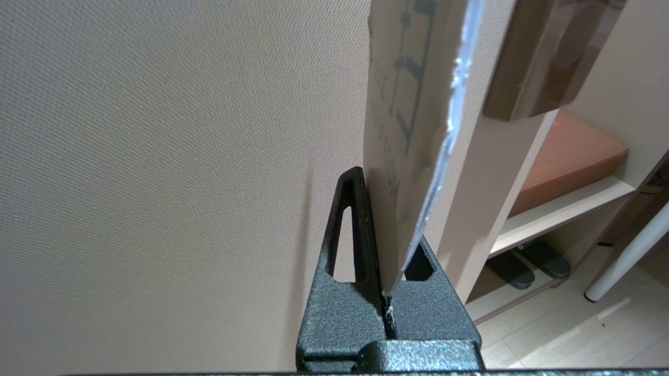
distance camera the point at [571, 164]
740 mm
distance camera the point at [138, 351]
215 mm
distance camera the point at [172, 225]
171 mm
